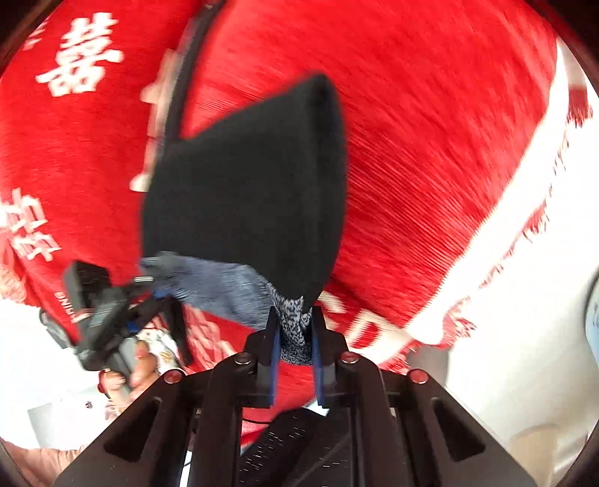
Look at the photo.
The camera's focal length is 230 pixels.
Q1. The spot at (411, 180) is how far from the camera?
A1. ~4.0 inches.

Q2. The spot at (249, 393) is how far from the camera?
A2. ~2.6 inches.

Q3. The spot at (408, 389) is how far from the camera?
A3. ~2.4 inches.

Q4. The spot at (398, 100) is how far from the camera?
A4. ~3.6 inches.

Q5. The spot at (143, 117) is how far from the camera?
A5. ~12.8 inches.

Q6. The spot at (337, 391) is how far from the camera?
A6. ~2.6 inches.

